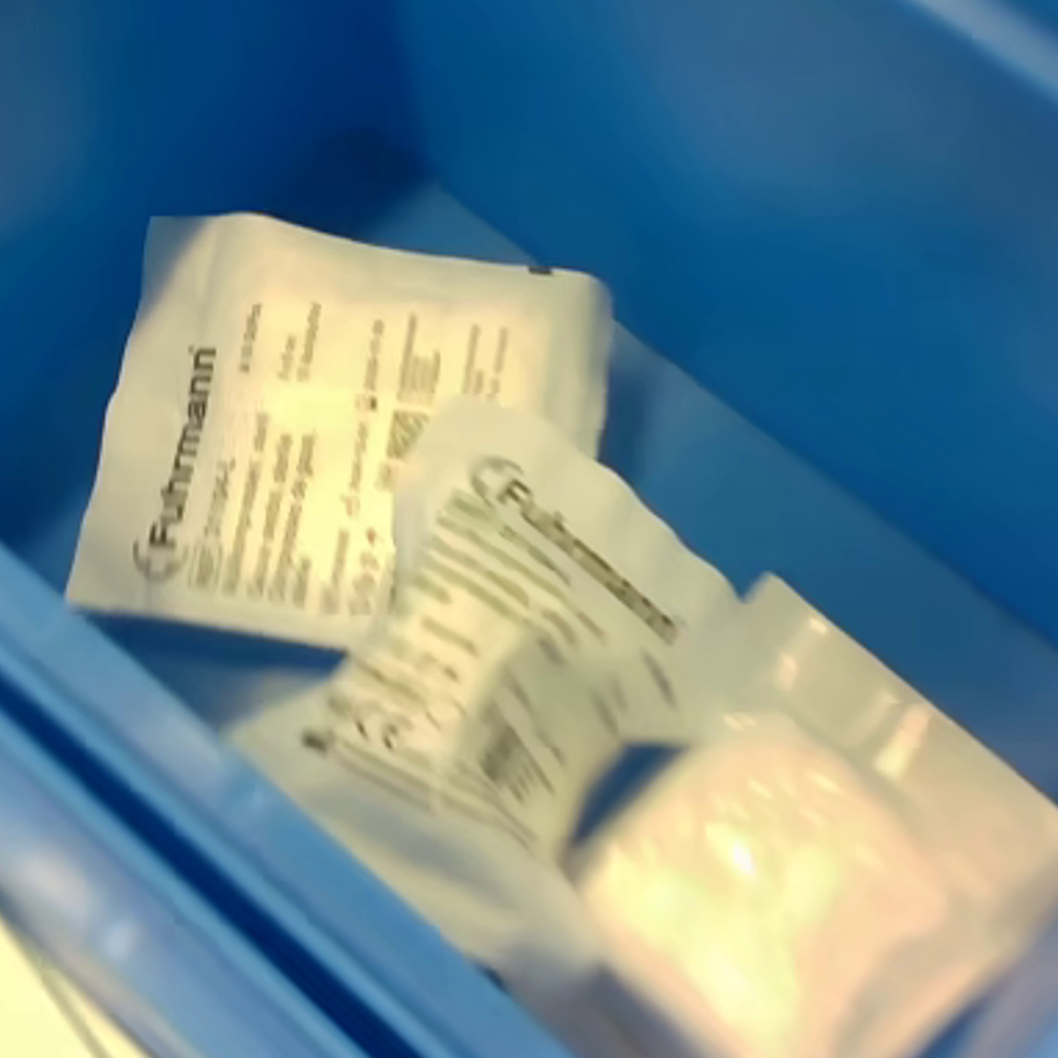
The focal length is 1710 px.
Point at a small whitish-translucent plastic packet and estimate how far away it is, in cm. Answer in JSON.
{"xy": [832, 873], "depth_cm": 25.9}
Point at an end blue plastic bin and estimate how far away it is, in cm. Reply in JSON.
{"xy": [848, 150], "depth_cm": 24.5}
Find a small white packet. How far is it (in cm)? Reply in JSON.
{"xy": [294, 358], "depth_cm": 29.1}
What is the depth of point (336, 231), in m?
0.336
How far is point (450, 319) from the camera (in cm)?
29.2
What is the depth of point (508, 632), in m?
0.242
